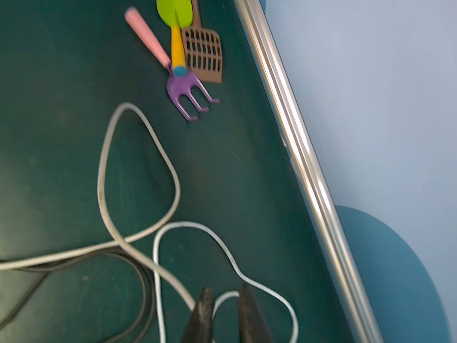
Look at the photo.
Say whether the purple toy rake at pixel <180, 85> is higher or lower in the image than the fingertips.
higher
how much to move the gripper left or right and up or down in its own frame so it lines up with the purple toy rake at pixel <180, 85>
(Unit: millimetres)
82 left, 42 up
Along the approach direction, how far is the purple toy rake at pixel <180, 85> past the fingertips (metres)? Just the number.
0.384
